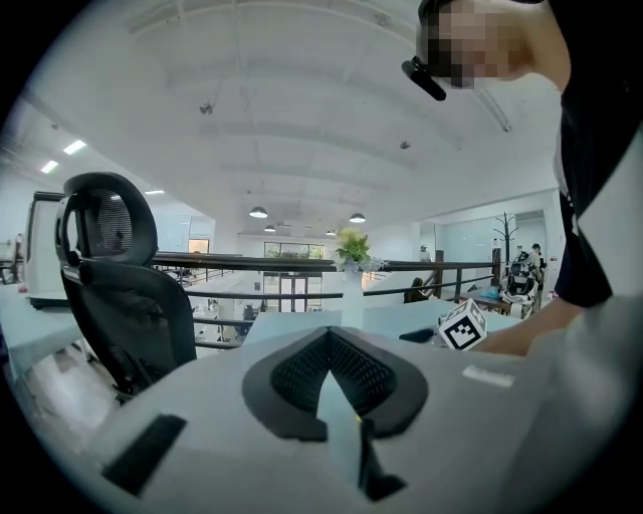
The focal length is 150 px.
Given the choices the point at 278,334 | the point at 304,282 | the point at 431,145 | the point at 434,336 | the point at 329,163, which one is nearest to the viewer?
the point at 434,336

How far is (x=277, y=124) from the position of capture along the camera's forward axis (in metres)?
2.493

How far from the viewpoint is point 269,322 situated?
0.605 metres

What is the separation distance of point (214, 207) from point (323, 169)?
3.467 metres

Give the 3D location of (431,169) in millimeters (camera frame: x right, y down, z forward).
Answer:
(2885, -2336, 3313)

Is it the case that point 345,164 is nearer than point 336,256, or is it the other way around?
point 336,256

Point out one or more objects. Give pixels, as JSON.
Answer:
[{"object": "black office chair", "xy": [121, 281]}]

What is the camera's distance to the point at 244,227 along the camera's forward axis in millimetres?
5837

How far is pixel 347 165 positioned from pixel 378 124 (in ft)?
4.937

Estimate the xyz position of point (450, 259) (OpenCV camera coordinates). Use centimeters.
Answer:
(421.7, 15.4, 427.3)

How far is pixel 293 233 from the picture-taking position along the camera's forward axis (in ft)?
20.233

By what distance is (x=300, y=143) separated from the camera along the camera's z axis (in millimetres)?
3038

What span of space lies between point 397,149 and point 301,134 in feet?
7.392

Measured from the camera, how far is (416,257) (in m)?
4.155

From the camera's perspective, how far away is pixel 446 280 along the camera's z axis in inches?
146.25

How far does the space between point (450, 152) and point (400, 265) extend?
12.517 ft

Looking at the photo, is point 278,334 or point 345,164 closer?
point 278,334

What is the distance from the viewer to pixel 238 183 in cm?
424.9
